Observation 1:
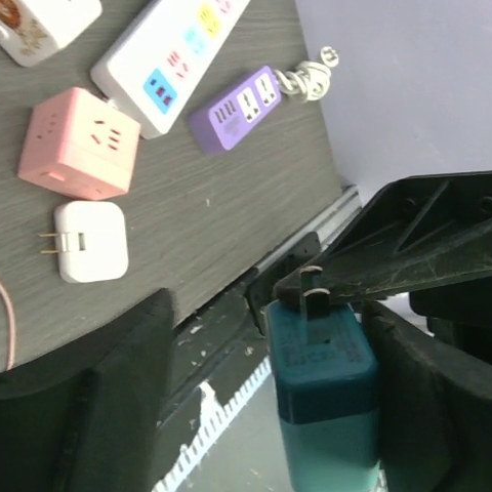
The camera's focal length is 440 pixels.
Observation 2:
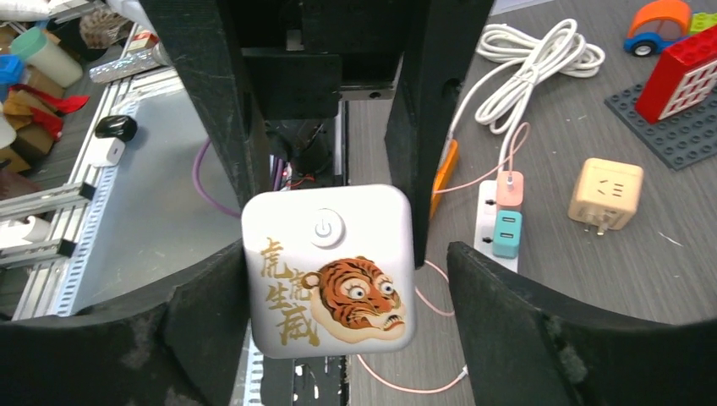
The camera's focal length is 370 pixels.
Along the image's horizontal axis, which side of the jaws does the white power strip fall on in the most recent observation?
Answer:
Right.
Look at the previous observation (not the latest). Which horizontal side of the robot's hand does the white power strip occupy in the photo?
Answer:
Left.
